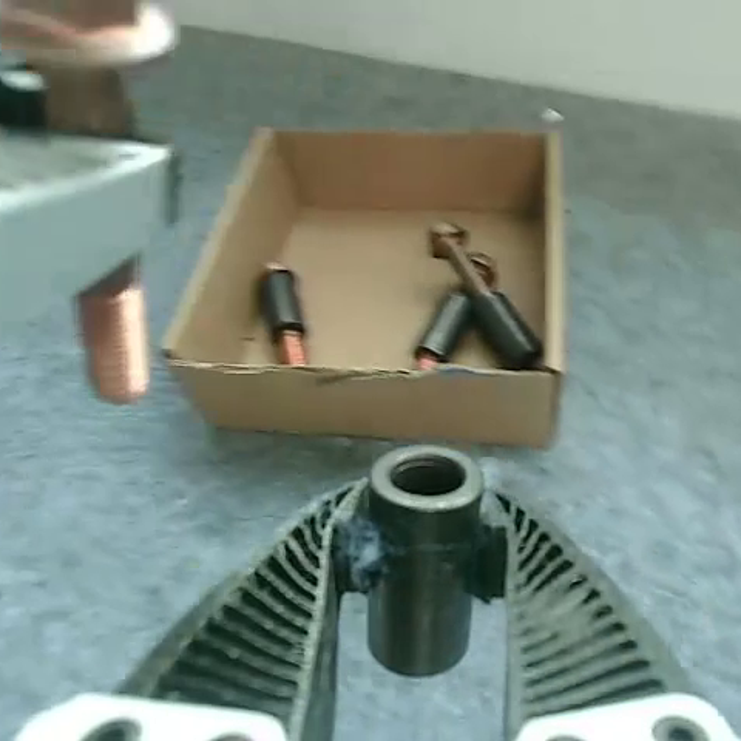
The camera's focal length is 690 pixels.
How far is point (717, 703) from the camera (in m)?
0.226
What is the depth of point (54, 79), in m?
0.080
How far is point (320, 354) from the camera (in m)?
0.326
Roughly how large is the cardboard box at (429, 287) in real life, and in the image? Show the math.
Real size ≈ 15.2 cm
Edges: (189, 285), (563, 289)
Apparent size = sqrt((563 - 189)^2 + (289 - 285)^2) = 374 px
